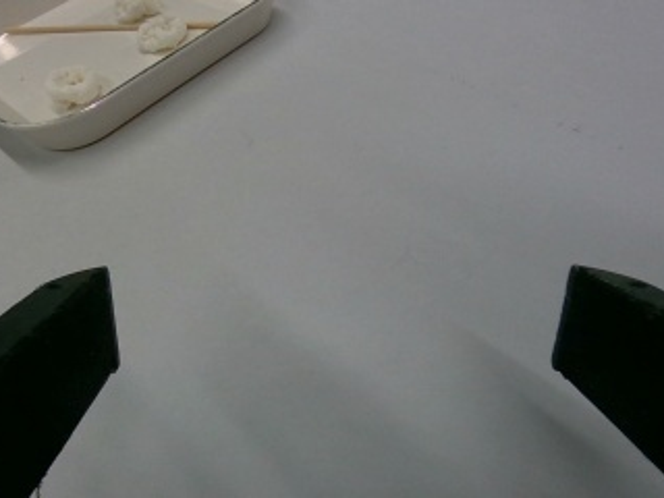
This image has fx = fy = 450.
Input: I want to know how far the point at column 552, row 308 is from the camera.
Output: 124 millimetres
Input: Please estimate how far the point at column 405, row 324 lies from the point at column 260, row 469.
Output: 52 millimetres
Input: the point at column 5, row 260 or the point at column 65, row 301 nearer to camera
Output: the point at column 65, row 301
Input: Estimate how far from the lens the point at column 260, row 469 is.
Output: 103 millimetres
